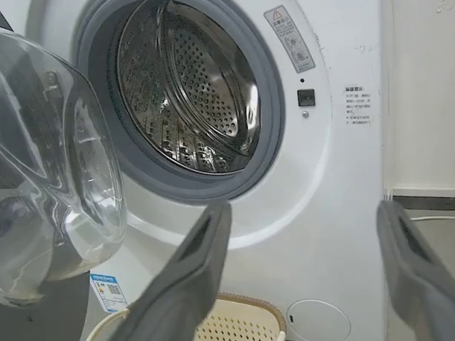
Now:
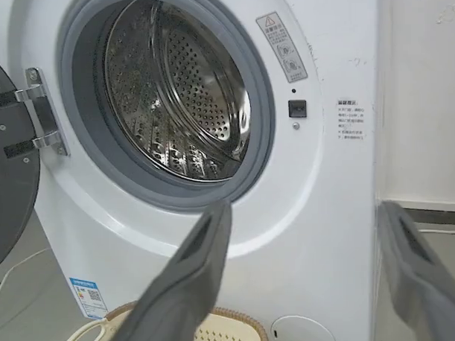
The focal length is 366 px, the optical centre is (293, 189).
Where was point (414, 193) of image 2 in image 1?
[420, 180]
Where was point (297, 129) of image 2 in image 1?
[306, 117]
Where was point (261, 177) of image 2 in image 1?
[274, 164]
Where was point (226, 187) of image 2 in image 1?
[239, 177]
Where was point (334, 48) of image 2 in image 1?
[340, 37]
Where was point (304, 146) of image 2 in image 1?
[314, 133]
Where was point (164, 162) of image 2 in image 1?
[176, 158]
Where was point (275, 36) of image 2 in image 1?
[283, 29]
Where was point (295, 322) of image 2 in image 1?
[310, 306]
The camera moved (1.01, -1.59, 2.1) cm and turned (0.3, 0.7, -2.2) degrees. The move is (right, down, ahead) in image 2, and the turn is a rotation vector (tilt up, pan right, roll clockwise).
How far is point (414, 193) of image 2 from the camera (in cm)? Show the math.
In image 1: (420, 180)
Lens distortion: small
With the camera's turn undone = (420, 180) rotated by (-0.3, -0.7, 2.2) degrees = (415, 187)
Parallax in y = 187 - 193 = -6 px, too small to triangulate
Estimated depth ≈ 101.3 cm
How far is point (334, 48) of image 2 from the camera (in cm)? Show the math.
In image 1: (340, 37)
Lens distortion: small
With the camera's turn undone = (340, 37) rotated by (-0.3, -0.7, 2.2) degrees = (341, 41)
Parallax in x = 341 - 334 = 7 px, too small to triangulate
Estimated depth ≈ 38.8 cm
